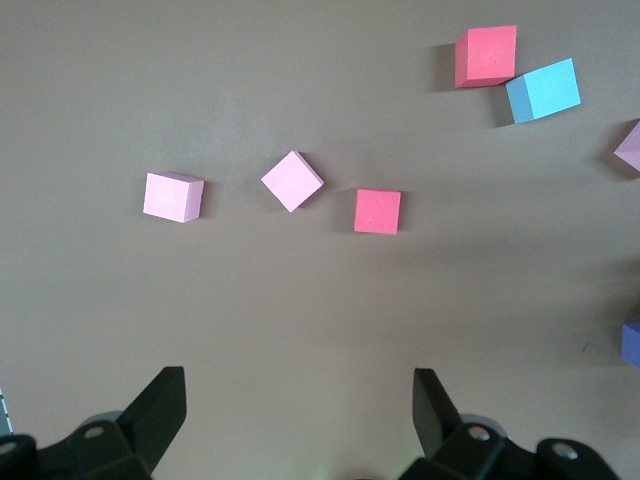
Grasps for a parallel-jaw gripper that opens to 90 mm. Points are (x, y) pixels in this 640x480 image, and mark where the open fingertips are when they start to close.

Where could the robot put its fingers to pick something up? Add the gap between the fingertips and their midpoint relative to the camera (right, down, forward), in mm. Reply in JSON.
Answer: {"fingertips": [[348, 207], [402, 211]], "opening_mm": 80, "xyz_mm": [78, -52, 576]}

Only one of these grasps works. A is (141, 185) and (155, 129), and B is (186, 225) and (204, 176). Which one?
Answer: B

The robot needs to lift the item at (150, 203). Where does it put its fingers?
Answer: [[174, 167], [181, 225]]

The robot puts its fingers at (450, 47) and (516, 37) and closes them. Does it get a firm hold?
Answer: Yes

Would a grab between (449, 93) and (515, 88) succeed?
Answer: No

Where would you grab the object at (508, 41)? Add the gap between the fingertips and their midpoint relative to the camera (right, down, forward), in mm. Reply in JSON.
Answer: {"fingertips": [[475, 92], [491, 26]], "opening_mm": 85, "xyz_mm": [218, -251, 524]}

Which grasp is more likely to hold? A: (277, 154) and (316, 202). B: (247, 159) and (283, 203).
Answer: A

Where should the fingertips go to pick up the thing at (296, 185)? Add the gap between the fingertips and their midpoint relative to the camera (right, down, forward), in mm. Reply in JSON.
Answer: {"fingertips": [[274, 199], [315, 162]], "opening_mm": 82, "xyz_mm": [-42, -94, 574]}

